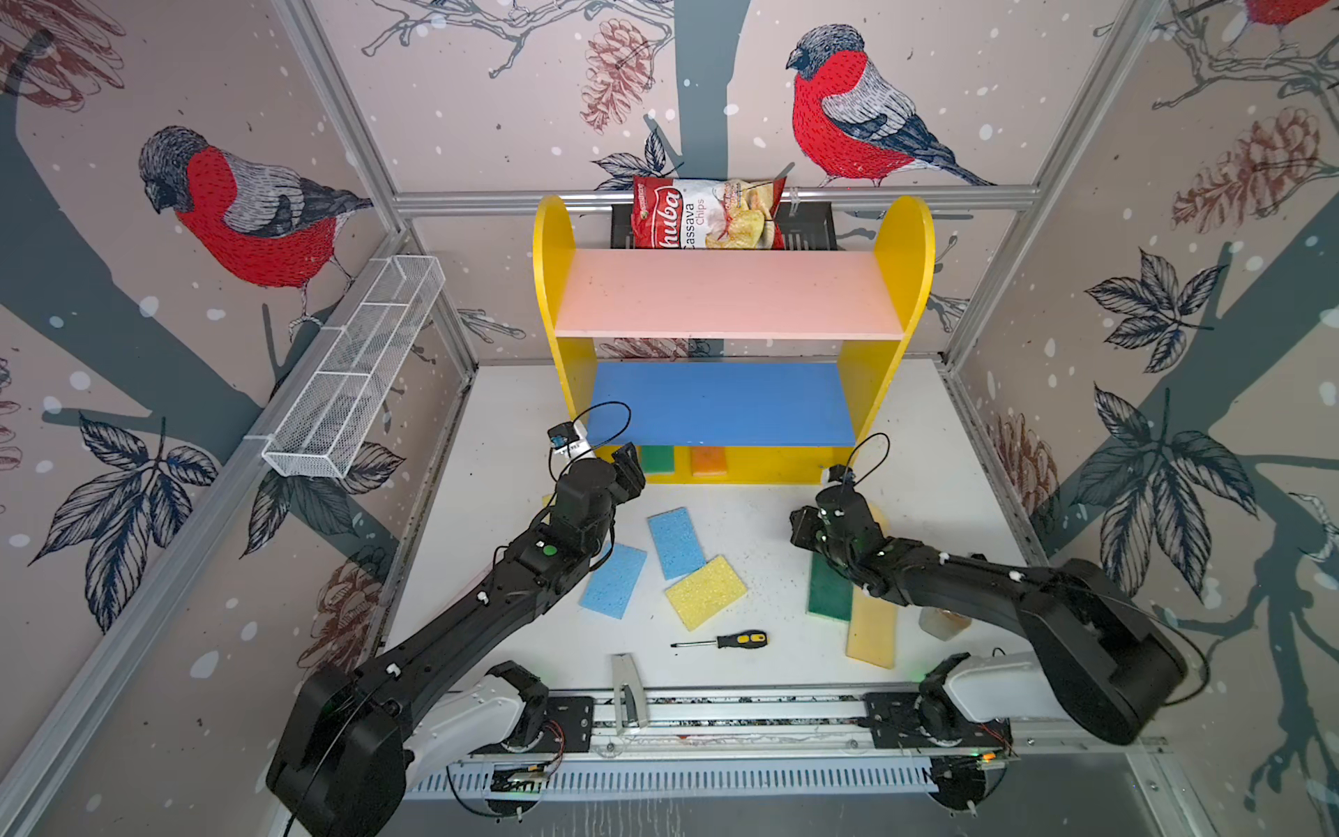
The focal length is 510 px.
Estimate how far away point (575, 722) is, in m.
0.743
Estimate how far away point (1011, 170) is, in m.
0.924
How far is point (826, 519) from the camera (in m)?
0.721
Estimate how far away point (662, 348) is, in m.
1.259
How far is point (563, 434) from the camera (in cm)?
69.4
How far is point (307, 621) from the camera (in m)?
0.765
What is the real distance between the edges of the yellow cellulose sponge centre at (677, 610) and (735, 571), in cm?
12.0
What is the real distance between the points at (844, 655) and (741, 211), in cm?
75.4
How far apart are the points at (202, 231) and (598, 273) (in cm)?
48.0
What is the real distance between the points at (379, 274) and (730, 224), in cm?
61.5
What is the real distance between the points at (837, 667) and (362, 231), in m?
1.078
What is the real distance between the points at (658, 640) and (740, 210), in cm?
73.7
